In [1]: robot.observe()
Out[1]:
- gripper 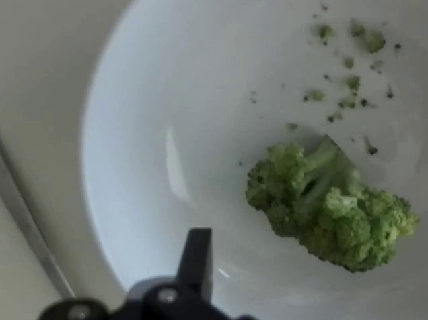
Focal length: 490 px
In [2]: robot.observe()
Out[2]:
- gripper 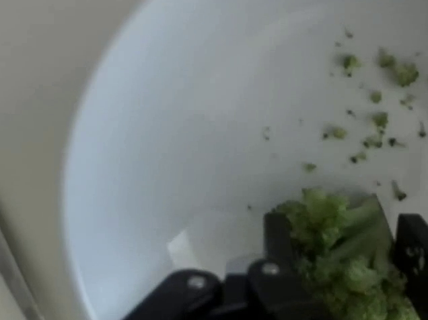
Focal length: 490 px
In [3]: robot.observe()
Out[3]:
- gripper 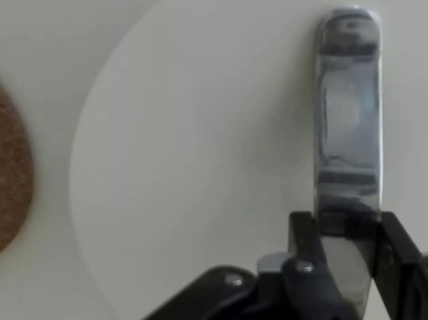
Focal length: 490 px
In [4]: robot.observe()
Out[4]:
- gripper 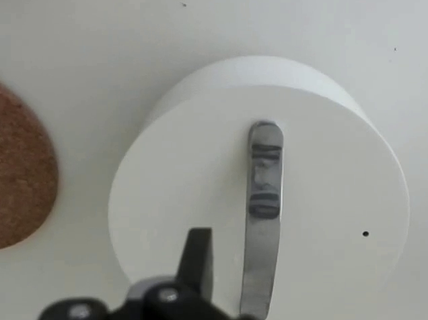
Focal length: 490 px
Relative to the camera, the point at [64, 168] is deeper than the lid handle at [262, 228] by sixteen centimetres.
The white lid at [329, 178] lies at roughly thirty-one centimetres from the camera.
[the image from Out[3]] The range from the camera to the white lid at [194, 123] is nineteen centimetres.
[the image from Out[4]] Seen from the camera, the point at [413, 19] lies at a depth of forty centimetres.
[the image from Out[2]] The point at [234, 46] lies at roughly seventeen centimetres from the camera.
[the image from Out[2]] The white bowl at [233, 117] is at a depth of seventeen centimetres.
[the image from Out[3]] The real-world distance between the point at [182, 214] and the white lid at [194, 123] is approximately four centimetres.
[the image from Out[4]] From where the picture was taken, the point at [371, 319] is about fifty-three centimetres away.
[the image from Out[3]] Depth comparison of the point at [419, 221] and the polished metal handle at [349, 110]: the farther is the point at [419, 221].
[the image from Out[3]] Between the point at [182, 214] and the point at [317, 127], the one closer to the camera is the point at [317, 127].
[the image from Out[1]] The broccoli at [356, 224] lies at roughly eighteen centimetres from the camera.
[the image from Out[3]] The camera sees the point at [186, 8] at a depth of seventeen centimetres.
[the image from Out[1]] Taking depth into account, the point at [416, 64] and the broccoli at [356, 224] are seven centimetres apart.
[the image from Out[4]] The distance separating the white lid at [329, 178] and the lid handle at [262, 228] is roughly six centimetres.
